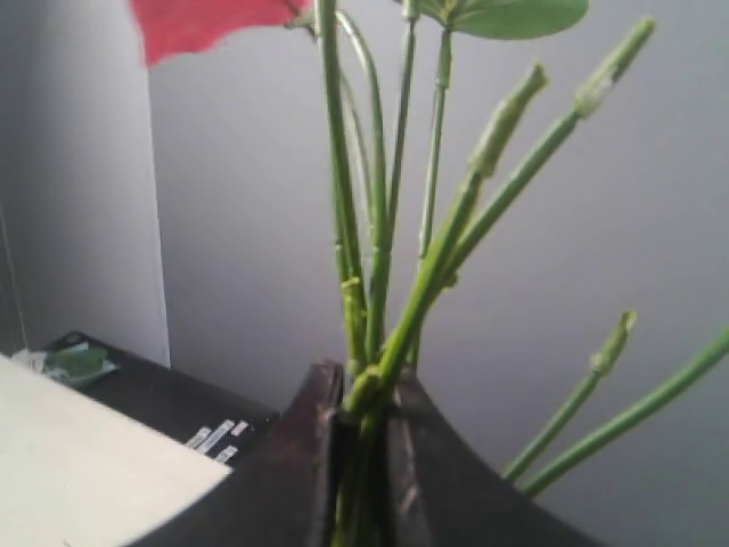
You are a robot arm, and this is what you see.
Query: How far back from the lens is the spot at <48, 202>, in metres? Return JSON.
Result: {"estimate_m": 1.298}
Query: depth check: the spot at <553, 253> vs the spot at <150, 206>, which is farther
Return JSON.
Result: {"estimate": "spot at <150, 206>"}
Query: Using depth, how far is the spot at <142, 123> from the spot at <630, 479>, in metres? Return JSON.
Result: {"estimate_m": 0.943}
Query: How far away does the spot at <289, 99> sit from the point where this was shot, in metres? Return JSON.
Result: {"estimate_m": 0.803}
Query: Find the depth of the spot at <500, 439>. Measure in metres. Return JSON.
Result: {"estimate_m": 0.801}
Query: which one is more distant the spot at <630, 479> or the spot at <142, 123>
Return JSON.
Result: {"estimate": "spot at <142, 123>"}
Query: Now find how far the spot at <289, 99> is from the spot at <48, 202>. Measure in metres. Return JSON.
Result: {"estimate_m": 0.798}
